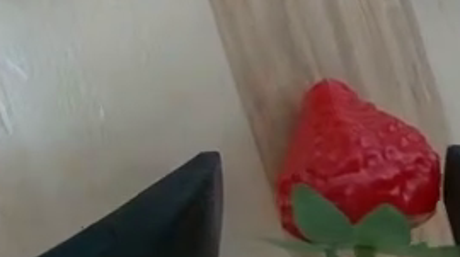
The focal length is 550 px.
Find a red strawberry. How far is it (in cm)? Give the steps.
Pixel: (363, 157)
Edges: (285, 162), (427, 145)
Span in pixels = sqrt((427 - 285)^2 + (162 - 145)^2) = 143 px
Physical span ≈ 2.6 cm
Depth = focal length * physical span / span in pixels = 550 * 2.6 / 143 = 10.0 cm
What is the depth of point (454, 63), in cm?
13.4
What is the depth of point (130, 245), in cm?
6.7
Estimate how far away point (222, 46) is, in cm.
11.9
